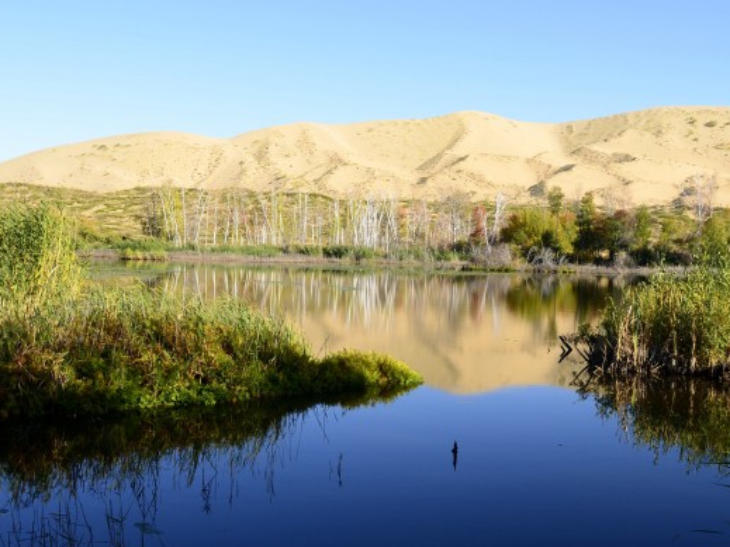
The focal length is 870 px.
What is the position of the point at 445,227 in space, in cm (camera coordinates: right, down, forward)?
(723, -416, 7796)

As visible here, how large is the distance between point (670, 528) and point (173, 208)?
68766 mm

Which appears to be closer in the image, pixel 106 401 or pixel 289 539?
pixel 289 539

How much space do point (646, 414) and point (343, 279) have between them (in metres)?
33.3

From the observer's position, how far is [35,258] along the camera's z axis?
17.0m

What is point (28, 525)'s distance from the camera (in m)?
8.26

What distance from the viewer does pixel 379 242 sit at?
72.7m

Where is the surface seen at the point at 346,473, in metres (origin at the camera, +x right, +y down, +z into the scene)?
(-0.21, 2.39, 10.39)

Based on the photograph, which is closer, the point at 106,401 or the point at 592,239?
the point at 106,401

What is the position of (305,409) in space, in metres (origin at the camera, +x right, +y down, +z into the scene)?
(-0.93, 2.16, 13.83)

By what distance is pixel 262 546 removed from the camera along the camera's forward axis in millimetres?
7888

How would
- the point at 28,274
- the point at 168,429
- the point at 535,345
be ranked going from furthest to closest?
the point at 535,345 → the point at 28,274 → the point at 168,429

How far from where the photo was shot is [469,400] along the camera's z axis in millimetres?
15571

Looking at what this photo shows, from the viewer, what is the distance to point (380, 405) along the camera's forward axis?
1462 centimetres

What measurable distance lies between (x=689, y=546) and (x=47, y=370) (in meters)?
8.78

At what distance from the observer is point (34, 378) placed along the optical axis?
40.3 ft

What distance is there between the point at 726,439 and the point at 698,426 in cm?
83

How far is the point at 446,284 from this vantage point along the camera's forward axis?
45.0 meters

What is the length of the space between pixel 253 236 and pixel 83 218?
14515 mm

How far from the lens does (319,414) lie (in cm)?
1362

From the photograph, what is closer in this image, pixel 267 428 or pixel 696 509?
pixel 696 509

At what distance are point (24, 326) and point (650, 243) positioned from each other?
5654 cm

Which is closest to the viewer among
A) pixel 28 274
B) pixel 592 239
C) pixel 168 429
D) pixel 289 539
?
pixel 289 539
